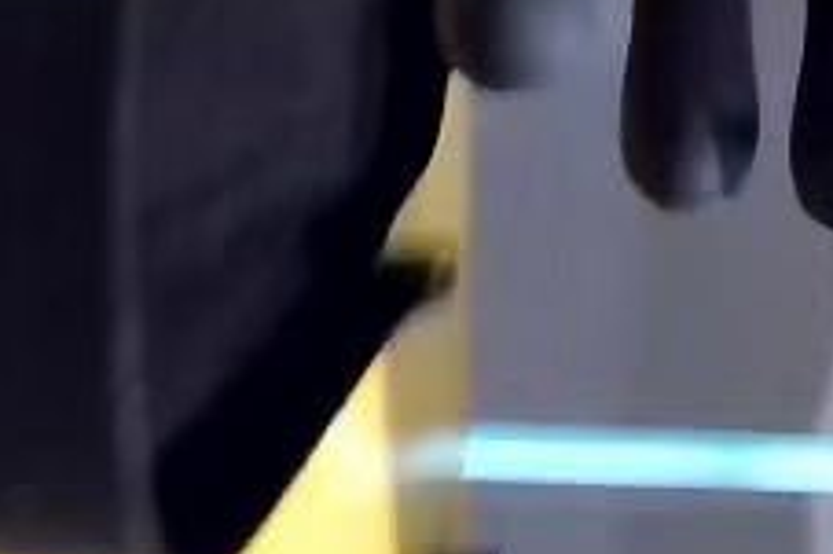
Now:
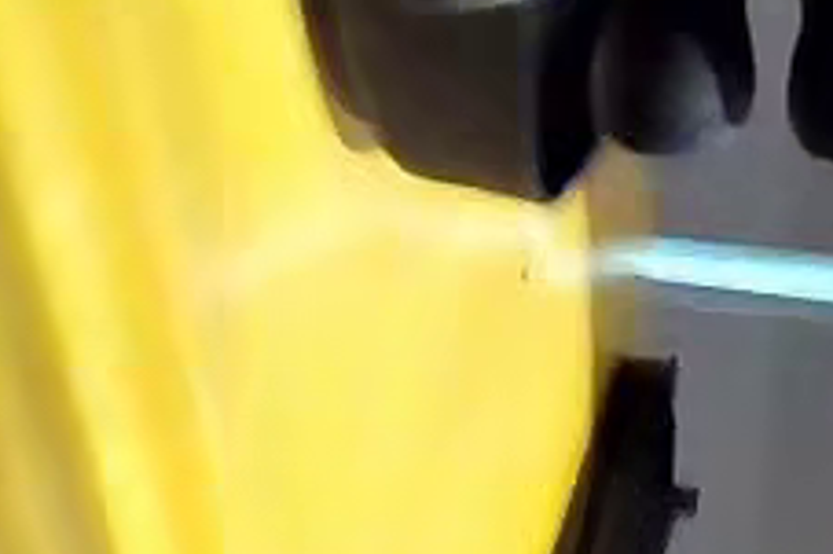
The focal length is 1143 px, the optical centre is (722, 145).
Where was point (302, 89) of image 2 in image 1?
hidden
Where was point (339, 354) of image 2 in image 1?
out of view
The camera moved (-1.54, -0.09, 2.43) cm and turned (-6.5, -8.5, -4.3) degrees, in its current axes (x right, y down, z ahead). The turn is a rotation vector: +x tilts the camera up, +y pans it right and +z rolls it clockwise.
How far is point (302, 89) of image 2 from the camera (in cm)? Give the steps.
Match in image 1: hidden, so can't triangulate
Estimated depth ≈ 18.8 cm
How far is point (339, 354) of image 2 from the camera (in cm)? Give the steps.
Match in image 1: out of view, so can't triangulate
Estimated depth ≈ 21.5 cm
